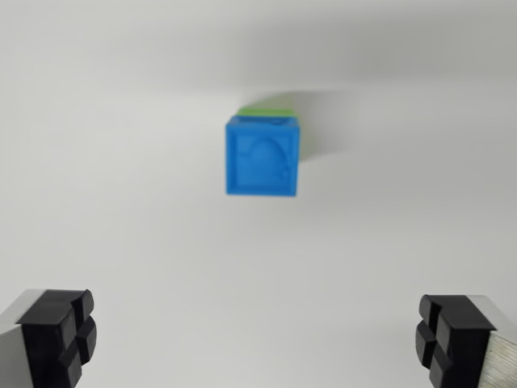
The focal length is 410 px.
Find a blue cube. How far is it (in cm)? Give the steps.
Location: (262, 145)
Edges: (226, 155), (298, 155)
Apparent size = 298 − 226 = 72 px
Real size ≈ 5.3 cm
Distance from the camera = focal length × real size / apparent size = 410 × 5.3 / 72 = 30.2 cm
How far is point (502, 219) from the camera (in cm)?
42.2
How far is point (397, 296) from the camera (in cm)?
45.1
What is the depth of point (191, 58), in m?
0.381
